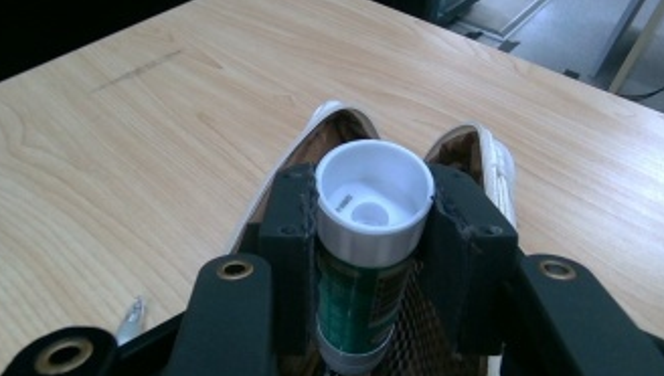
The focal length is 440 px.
I'd like the distance from the camera to the spot at (195, 158). Round it. Spell it out.
Answer: Thirty-one centimetres
What's the distance to the spot at (395, 213) from the camera position? Round it. Spell it out.
Answer: Ten centimetres
Is the spot at (312, 81) farther from the camera than the spot at (146, 322), or is it the other way around?
Answer: The spot at (312, 81)
